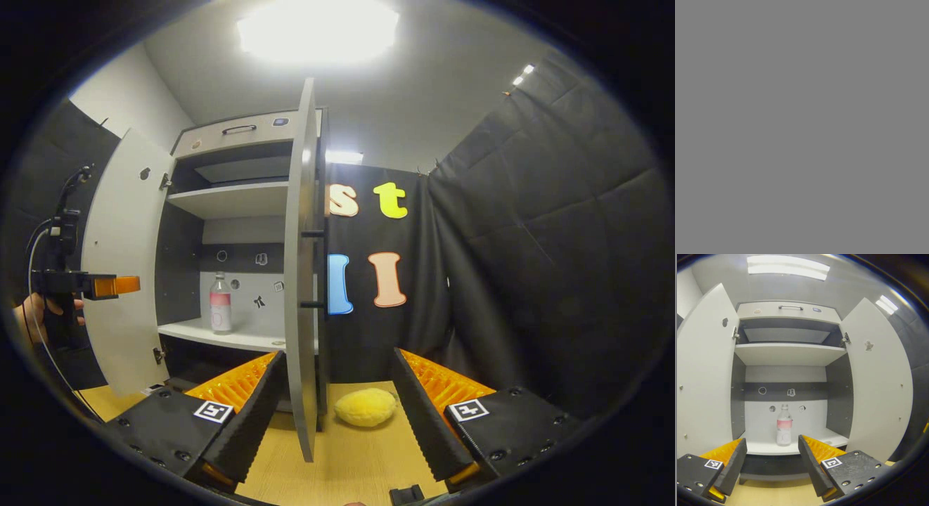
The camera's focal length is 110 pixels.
Of the pair point x=701, y=447 and the cabinet at x=786, y=354, the one farther out is the cabinet at x=786, y=354.
The scene depth at point x=750, y=421 is 0.59 m.
Seen from the camera, point x=806, y=388 lies further off than point x=761, y=307 by about 0.26 m.
The z-distance from the camera to point x=813, y=311 is 0.53 m.
Of point x=751, y=358 and point x=719, y=427, the lower depth value goes to point x=719, y=427.
The estimated distance from point x=806, y=388 to the cabinet at x=786, y=354 is 0.30 m.
